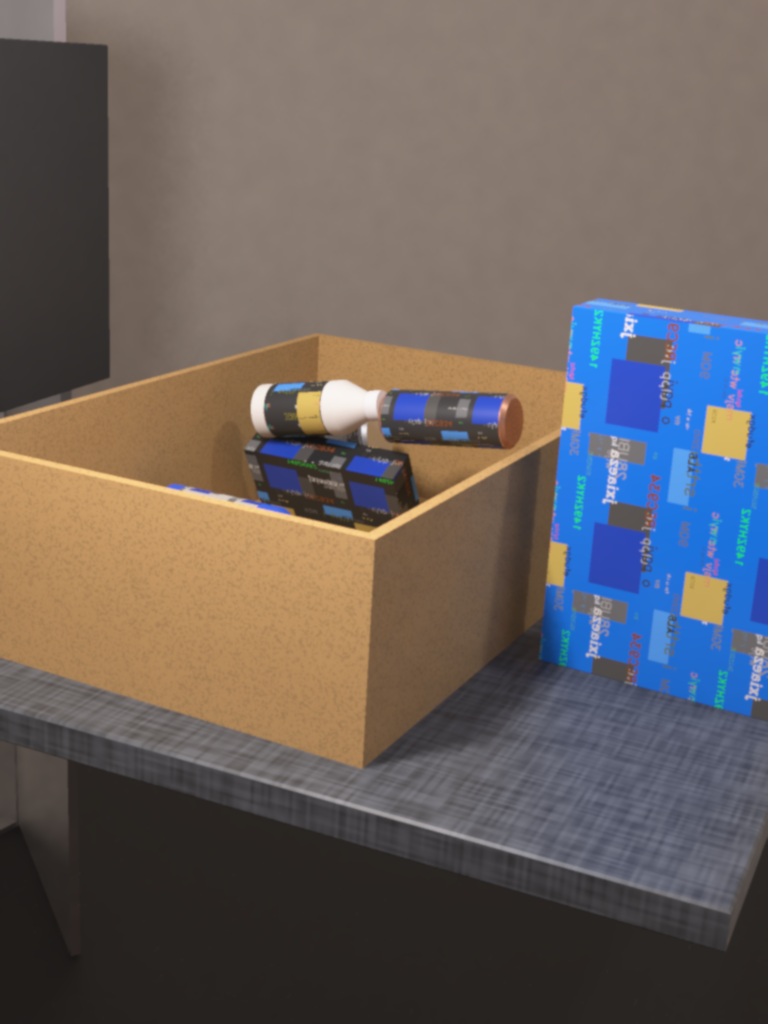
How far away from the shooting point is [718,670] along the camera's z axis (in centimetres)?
108.4

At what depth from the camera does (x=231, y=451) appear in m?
1.47

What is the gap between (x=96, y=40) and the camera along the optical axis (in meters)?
3.29

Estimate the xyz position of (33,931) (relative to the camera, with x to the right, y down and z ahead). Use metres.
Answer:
(-0.519, 0.622, 2.048)

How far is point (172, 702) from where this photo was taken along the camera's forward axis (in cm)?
103.5

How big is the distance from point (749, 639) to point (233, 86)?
2.66 m

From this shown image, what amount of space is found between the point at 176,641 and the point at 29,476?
0.559 ft

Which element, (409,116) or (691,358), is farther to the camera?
(409,116)

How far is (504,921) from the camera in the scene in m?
2.14

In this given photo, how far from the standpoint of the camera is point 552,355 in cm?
374.9

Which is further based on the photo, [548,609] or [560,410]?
[560,410]

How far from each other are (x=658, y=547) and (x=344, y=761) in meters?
0.30

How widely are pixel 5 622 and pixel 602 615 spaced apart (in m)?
0.48

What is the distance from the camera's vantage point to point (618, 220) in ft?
12.02

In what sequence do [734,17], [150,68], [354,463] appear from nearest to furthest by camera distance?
1. [354,463]
2. [150,68]
3. [734,17]

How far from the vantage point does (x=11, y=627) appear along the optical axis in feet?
3.60

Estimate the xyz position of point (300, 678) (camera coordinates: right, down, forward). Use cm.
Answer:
(-5.9, 11.7, 97.3)
